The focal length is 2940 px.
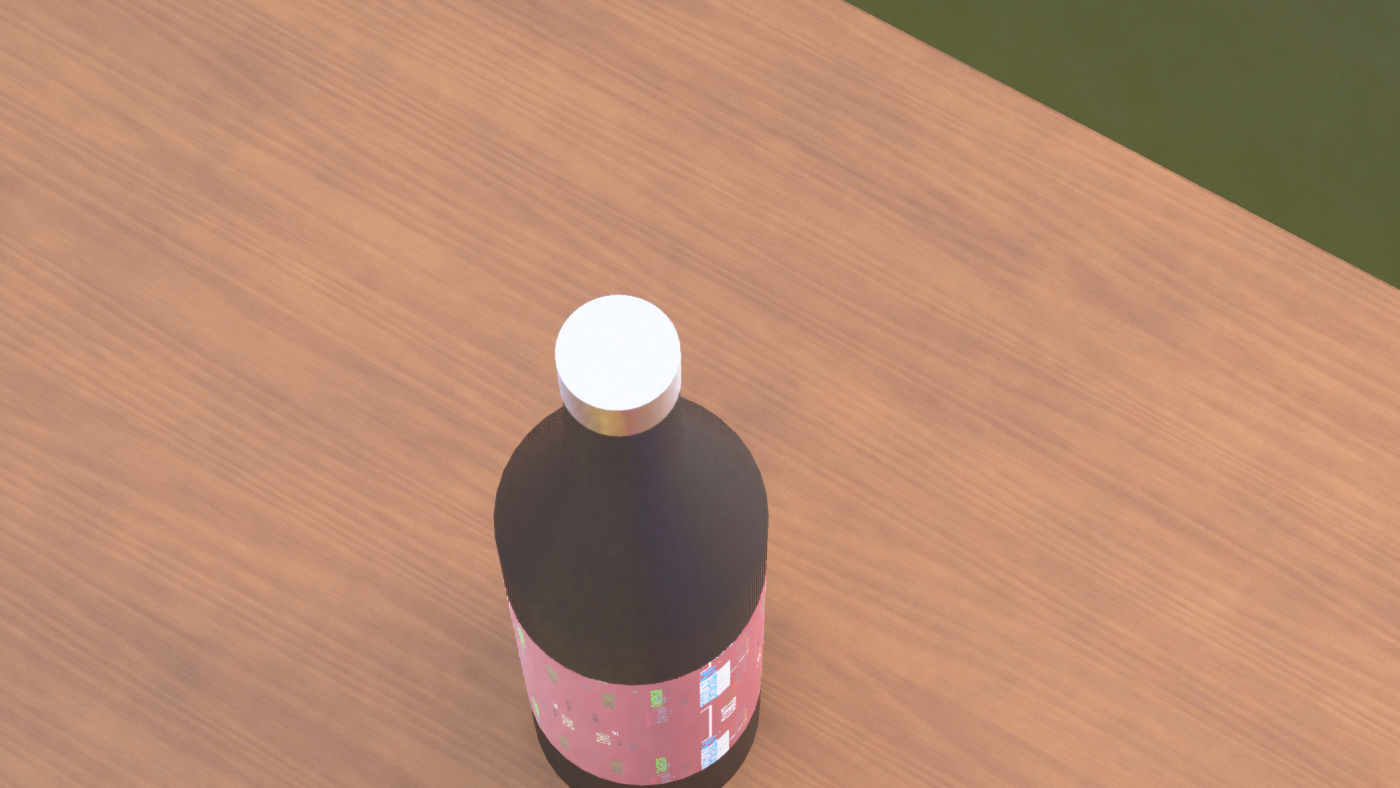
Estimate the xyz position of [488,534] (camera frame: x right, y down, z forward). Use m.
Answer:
(-0.072, 0.048, 1.006)

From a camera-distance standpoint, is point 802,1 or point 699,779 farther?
point 802,1

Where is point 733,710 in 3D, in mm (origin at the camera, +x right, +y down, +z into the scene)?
(10, 97, 899)

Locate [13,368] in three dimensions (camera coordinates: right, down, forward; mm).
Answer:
(-241, -9, 1030)

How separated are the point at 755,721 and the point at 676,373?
28.2 centimetres

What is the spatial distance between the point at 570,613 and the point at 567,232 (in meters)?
0.28

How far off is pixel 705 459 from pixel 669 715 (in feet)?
0.39

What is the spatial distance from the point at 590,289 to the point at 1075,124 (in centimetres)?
18.7

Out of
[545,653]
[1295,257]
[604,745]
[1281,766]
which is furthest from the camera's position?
[1295,257]

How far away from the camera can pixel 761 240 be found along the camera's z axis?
1.05m

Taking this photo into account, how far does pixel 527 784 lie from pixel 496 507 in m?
0.19

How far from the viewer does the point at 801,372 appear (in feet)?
3.37

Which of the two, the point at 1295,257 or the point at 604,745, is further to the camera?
the point at 1295,257

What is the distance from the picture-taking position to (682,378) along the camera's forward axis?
1027mm

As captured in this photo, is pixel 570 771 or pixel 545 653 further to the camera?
pixel 570 771

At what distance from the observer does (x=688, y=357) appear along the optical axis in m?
1.03

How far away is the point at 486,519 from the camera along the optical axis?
100.8 cm

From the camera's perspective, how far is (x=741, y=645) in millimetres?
846

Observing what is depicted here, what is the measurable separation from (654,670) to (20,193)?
0.36m

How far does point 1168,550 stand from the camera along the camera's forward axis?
39.44 inches

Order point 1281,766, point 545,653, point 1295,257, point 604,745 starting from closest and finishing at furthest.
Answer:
1. point 545,653
2. point 604,745
3. point 1281,766
4. point 1295,257

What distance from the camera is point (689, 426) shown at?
0.77m

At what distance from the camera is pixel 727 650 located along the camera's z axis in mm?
835
